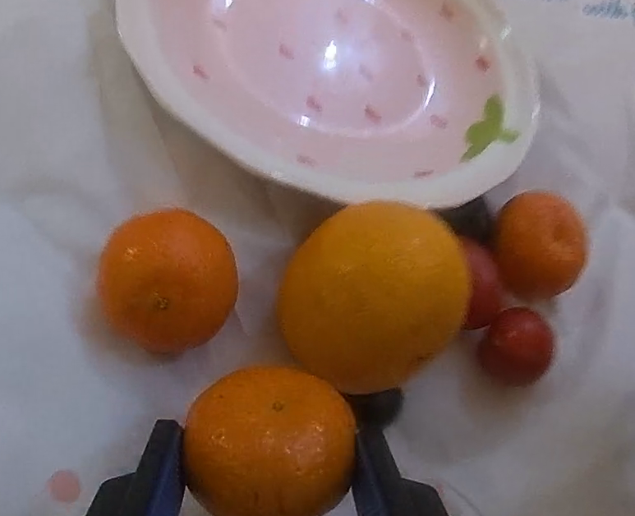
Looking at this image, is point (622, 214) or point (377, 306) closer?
point (377, 306)

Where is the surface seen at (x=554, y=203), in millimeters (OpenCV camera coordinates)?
(100, -25, 198)

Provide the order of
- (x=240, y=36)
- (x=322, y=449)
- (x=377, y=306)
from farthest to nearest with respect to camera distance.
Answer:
(x=240, y=36) > (x=377, y=306) > (x=322, y=449)

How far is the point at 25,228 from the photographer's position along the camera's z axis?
5.93 inches

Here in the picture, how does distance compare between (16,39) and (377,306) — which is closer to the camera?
(377,306)

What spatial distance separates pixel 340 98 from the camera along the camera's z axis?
0.722ft

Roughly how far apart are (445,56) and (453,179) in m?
0.094

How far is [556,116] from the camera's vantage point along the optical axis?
0.816 feet

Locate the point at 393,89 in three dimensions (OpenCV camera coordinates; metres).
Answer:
(0.037, -0.081, 0.232)

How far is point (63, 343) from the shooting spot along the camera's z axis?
141mm

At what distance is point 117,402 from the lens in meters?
0.140

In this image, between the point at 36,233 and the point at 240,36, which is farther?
the point at 240,36

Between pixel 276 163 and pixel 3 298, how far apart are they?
101 millimetres

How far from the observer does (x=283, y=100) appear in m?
0.209

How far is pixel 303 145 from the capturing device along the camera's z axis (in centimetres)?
19.9

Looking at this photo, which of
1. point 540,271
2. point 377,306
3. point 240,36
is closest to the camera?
point 377,306

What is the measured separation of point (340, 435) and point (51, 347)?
0.304 feet

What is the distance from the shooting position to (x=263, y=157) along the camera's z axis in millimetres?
169

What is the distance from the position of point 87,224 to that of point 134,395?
60mm

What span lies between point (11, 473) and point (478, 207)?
0.196 meters

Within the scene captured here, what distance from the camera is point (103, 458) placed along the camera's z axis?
0.425 ft

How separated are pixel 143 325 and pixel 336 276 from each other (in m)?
0.057

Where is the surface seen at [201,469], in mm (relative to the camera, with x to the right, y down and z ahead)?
(-25, 46, 102)
